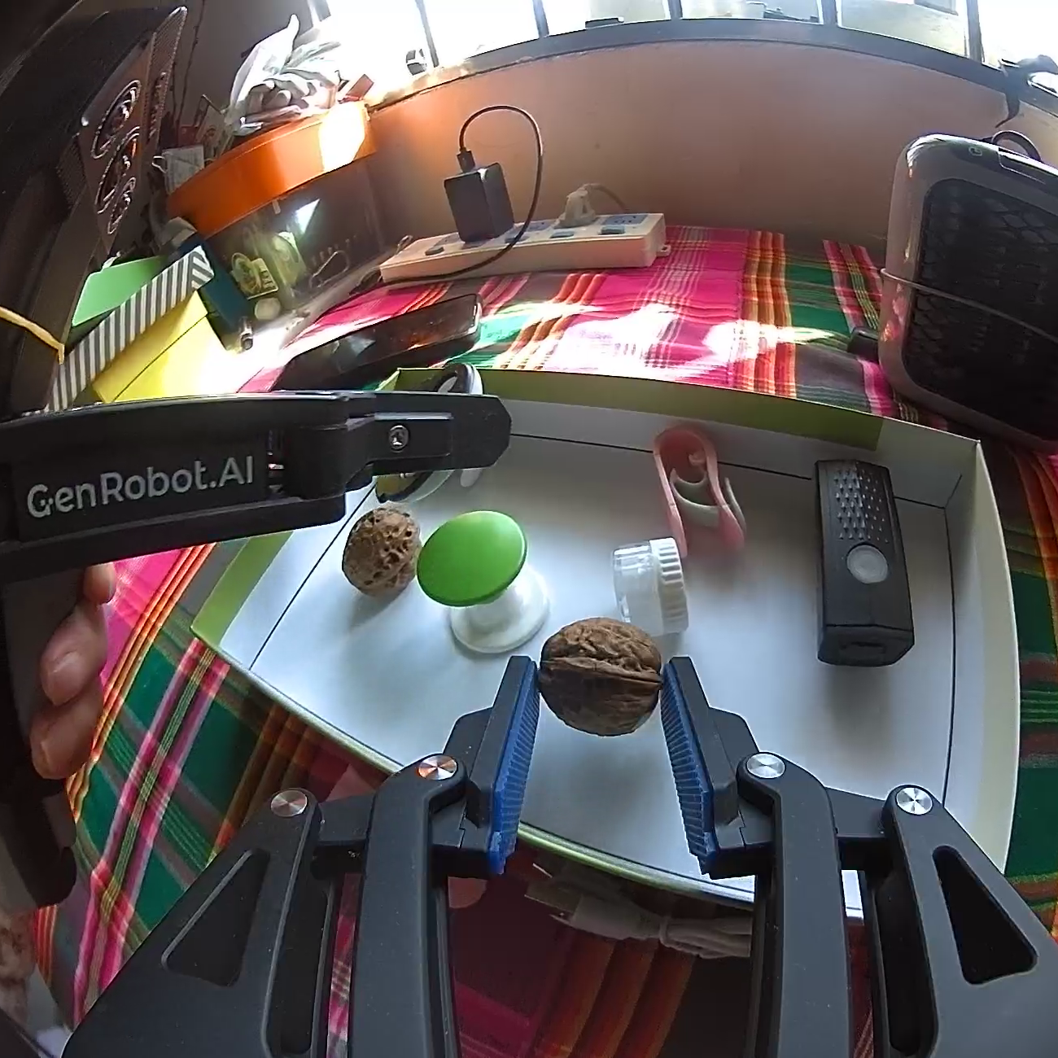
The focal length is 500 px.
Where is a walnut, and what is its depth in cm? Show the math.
Pixel: (600, 670)
Edges: (539, 676), (660, 676)
Size in pixels = 660 - 539 = 121 px
Actual size ≈ 2.8 cm
Distance = focal length × actual size / size in pixels = 500 × 2.8 / 121 = 11.6 cm
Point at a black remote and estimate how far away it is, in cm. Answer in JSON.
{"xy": [867, 626], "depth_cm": 11.6}
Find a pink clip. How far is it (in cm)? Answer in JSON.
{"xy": [695, 490], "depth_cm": 16.3}
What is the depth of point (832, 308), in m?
0.268
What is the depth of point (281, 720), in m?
0.147
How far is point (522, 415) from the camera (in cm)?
20.4
